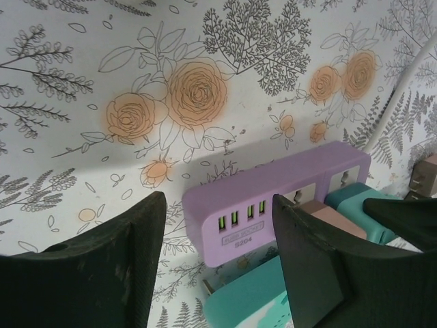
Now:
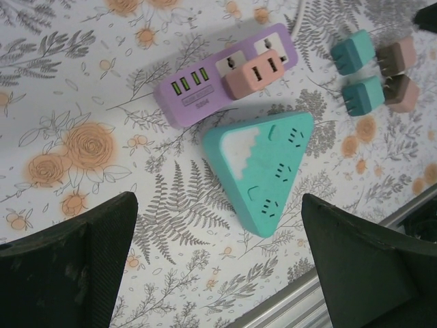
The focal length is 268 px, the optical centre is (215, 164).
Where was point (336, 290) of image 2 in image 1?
on the gripper
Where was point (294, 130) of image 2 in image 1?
hidden
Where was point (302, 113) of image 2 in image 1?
hidden
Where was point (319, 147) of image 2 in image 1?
hidden
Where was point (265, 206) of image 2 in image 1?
out of view
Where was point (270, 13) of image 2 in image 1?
[329, 128]
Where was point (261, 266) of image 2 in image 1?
out of view
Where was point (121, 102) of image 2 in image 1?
hidden
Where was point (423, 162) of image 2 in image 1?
hidden
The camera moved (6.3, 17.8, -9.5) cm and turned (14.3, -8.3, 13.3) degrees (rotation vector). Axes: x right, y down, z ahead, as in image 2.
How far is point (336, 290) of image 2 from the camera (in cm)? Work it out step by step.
Match in image 1: it moves with the camera, so can't triangulate
Estimated depth ≈ 10.3 cm
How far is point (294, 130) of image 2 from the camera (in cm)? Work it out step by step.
Match in image 1: hidden, so can't triangulate
Estimated depth ≈ 29.8 cm
